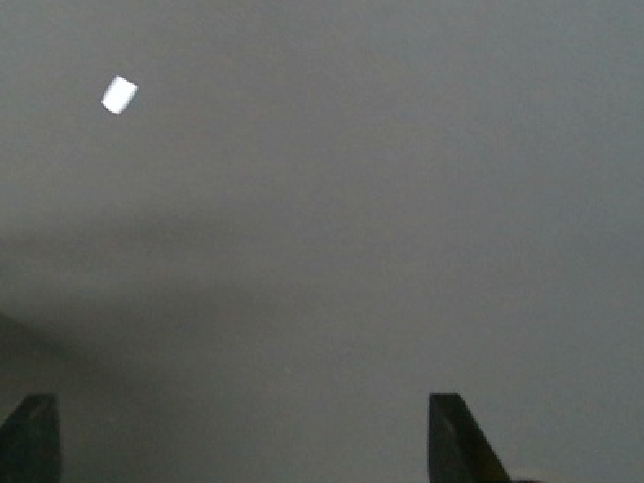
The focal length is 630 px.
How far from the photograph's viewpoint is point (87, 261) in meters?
0.552

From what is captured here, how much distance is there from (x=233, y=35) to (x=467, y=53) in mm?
189

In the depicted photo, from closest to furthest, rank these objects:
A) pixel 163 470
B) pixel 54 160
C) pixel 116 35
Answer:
pixel 116 35 → pixel 54 160 → pixel 163 470

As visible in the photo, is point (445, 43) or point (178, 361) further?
point (178, 361)

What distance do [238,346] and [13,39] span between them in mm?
330

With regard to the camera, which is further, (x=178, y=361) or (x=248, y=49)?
(x=178, y=361)

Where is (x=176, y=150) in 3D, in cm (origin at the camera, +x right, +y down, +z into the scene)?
(-12.3, -7.7, 52.2)

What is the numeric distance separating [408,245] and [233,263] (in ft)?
0.506

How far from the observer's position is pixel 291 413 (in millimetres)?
610

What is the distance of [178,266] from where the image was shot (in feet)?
1.828

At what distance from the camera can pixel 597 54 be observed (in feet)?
1.678

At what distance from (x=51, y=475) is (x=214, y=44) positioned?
1.362ft

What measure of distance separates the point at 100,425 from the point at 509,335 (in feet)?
1.296

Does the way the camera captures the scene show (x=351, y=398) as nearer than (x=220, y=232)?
No

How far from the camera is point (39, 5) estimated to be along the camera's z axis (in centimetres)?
47.9

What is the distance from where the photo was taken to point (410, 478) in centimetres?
63.9

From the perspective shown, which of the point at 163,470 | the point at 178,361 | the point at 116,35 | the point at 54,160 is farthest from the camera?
the point at 163,470

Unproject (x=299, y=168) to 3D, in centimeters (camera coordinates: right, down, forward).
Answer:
(-2.0, -6.2, 53.2)

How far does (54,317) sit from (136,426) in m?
0.133

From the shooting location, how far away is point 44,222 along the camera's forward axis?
1.767ft

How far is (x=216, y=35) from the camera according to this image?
493 millimetres

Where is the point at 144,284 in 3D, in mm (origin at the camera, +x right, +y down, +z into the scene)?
(-161, 39, 561)

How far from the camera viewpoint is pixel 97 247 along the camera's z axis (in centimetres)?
54.8
